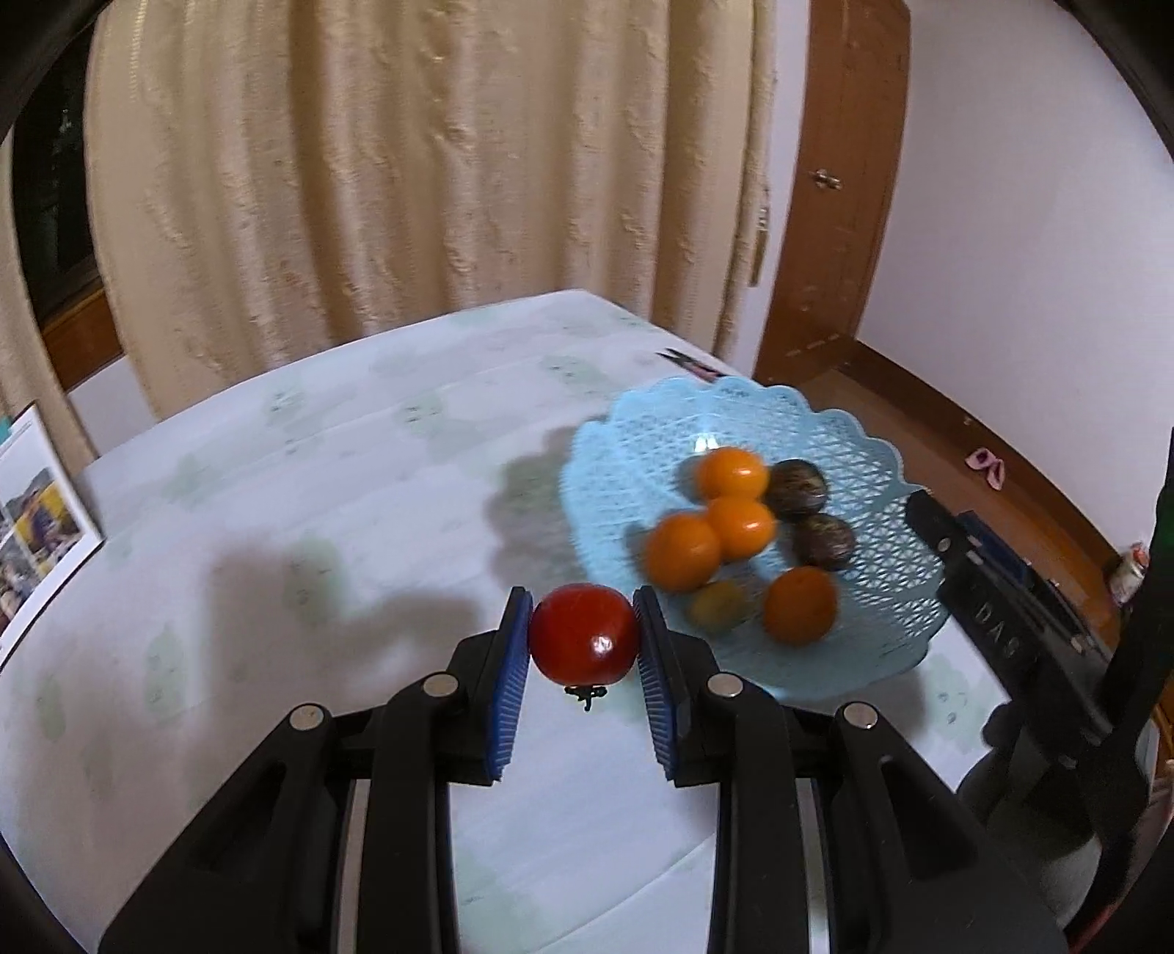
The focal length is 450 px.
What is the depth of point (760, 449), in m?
0.289
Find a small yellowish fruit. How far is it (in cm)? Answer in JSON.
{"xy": [720, 605], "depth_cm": 20.2}
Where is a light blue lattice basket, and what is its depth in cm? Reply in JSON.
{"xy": [866, 448], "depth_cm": 25.2}
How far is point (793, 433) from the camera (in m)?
0.282
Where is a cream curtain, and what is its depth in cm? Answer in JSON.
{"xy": [412, 183], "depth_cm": 51.1}
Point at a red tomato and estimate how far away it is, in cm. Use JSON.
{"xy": [585, 632], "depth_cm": 10.3}
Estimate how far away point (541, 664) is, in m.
0.107
